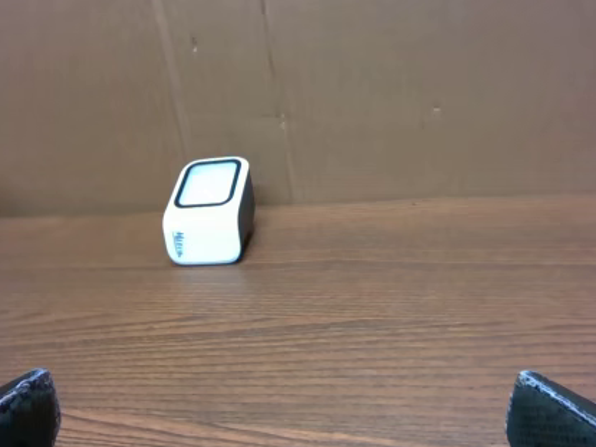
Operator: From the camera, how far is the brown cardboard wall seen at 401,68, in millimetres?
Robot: 565
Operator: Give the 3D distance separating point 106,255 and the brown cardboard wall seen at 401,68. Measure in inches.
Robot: 17.3
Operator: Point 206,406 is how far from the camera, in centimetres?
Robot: 34.2
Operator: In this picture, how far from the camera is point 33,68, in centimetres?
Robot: 66.9
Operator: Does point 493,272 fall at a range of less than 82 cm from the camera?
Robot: Yes.
